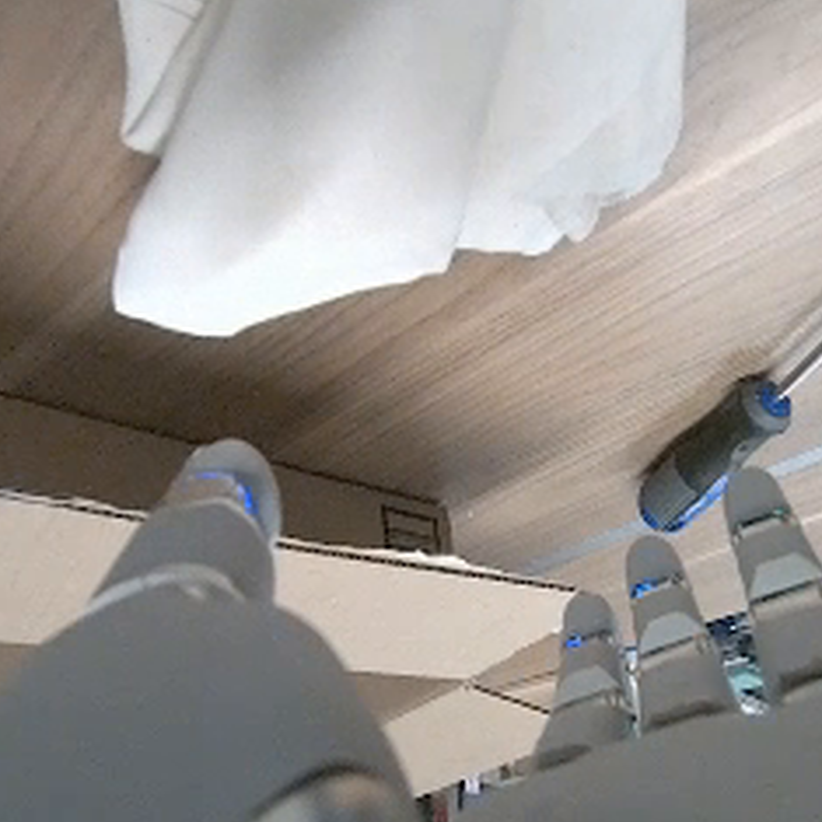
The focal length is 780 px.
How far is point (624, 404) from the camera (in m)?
0.391
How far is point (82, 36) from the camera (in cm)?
20.1
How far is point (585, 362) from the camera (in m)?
0.354
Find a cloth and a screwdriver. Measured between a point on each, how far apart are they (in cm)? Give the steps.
Cloth: at (411, 50), depth ≈ 15.6 cm
Screwdriver: at (683, 484), depth ≈ 41.7 cm
Gap in the image plane ≈ 14.3 cm
Depth gap = 41.7 - 15.6 = 26.1 cm
Total distance = sqrt(gap in the image plane^2 + depth gap^2) = sqrt(14.3^2 + 26.1^2) = 29.8 cm
